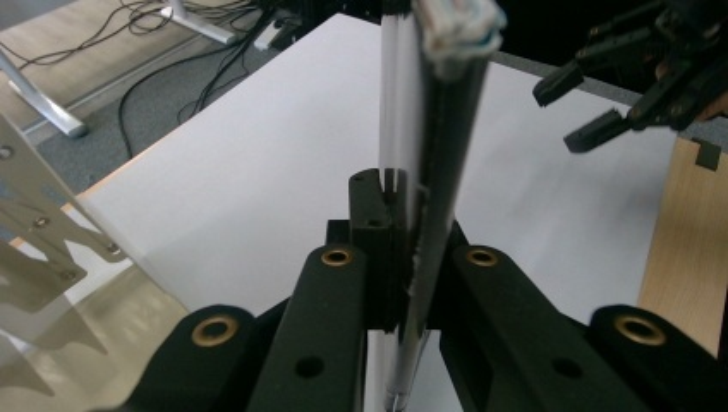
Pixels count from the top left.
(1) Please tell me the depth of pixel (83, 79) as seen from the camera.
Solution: approximately 163.8 cm
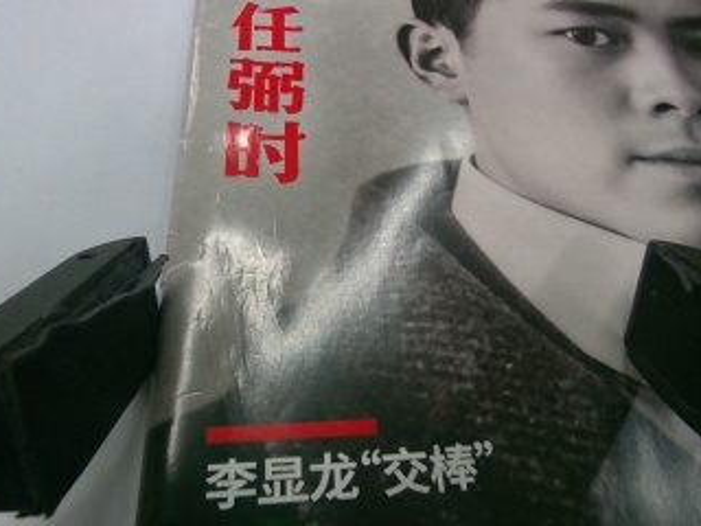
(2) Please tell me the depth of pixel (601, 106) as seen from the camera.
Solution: approximately 12.0 cm
